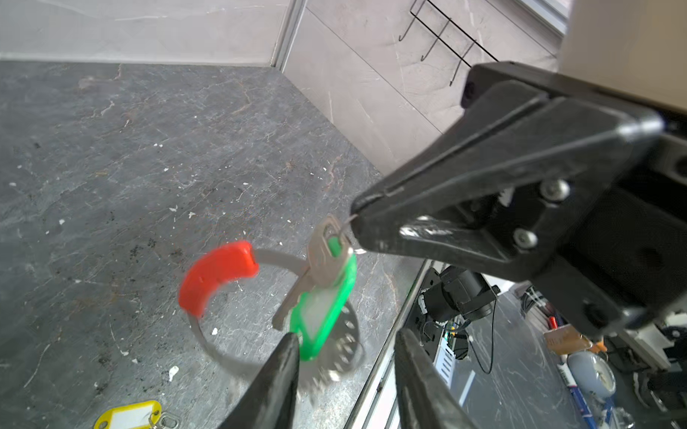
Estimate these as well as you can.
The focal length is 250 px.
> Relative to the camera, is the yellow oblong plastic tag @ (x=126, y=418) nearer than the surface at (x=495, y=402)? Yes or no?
Yes.
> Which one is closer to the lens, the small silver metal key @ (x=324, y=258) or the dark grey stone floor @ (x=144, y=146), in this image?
The small silver metal key.
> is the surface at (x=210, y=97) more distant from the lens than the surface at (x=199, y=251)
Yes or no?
Yes.
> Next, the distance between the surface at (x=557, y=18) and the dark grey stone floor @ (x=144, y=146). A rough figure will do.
78 centimetres.
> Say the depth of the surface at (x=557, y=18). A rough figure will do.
46 centimetres.
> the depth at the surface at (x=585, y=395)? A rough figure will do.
59 centimetres.
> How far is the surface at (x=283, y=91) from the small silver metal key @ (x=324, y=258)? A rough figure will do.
76 centimetres.
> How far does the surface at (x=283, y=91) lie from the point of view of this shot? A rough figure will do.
74 centimetres.
